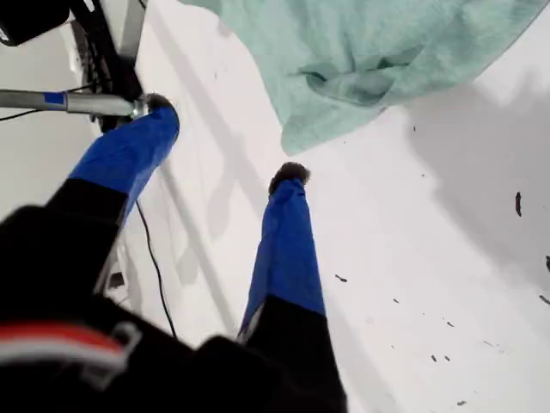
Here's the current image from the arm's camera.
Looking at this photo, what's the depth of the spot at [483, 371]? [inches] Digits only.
8.4

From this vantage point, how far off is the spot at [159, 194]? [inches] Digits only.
25.4

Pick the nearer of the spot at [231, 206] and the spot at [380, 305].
spot at [380, 305]

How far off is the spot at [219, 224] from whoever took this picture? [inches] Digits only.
18.5

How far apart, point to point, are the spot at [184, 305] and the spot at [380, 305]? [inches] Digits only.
17.3

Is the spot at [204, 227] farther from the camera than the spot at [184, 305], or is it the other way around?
spot at [184, 305]

